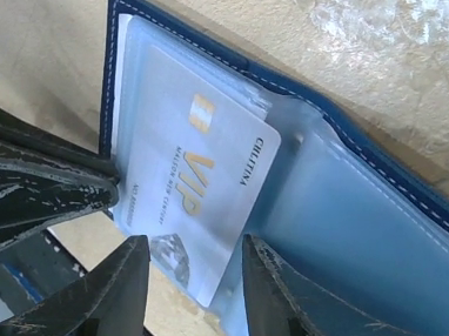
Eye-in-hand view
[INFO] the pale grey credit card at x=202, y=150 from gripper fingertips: 3.1 cm
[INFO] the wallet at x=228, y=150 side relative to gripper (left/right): right
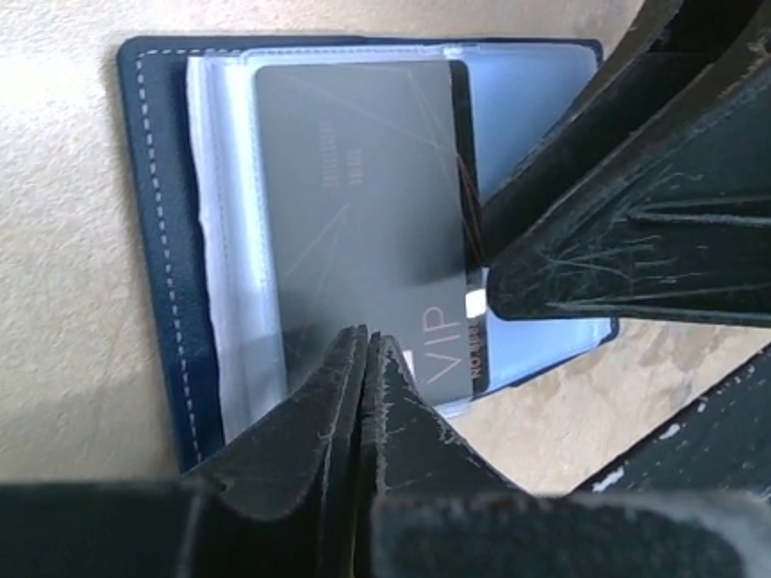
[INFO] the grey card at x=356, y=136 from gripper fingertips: 4.8 cm
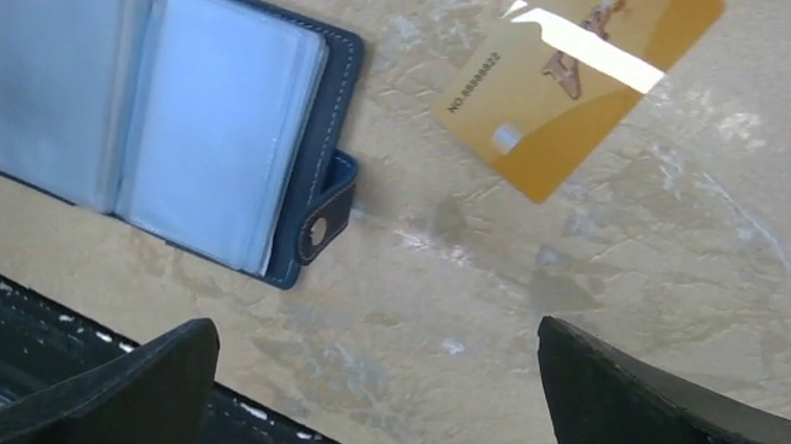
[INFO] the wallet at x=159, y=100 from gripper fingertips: 12.8 cm
